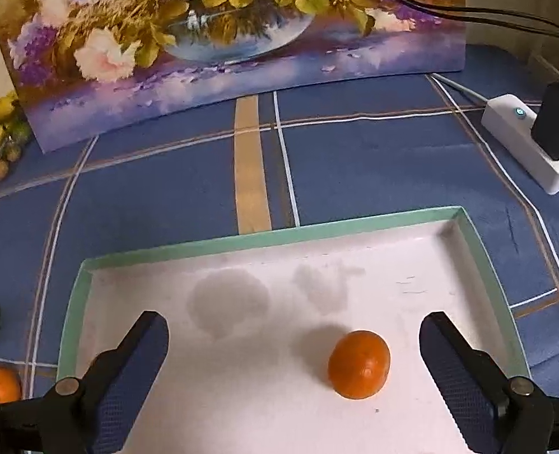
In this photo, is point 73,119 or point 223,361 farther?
point 73,119

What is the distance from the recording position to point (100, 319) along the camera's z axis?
233 millimetres

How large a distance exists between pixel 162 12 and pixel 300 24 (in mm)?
152

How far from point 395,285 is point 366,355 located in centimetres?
7.1

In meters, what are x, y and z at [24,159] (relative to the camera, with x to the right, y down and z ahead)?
(-0.379, -0.098, 0.400)

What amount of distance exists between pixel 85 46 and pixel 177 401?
378 millimetres

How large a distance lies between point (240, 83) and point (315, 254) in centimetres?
23.3

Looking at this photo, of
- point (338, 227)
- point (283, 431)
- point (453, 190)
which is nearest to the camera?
point (283, 431)

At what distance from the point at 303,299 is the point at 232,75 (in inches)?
10.53

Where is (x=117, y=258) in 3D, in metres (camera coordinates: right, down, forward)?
(-0.120, 0.024, 0.235)

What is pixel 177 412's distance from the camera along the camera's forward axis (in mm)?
188

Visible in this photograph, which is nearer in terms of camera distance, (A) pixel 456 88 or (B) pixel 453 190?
(B) pixel 453 190

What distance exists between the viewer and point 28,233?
0.30 m

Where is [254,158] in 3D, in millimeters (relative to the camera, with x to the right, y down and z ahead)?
(-23, -62, 305)

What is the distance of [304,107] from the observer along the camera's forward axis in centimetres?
34.9

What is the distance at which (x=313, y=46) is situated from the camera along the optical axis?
34.3 centimetres

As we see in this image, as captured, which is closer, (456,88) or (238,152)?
(238,152)

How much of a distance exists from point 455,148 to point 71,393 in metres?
0.33

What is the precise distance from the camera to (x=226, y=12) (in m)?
0.31

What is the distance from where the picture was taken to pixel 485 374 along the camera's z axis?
0.229 ft

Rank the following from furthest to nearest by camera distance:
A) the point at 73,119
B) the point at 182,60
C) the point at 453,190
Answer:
1. the point at 73,119
2. the point at 182,60
3. the point at 453,190

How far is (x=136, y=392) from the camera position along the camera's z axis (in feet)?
0.27

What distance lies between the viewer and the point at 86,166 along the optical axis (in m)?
0.35
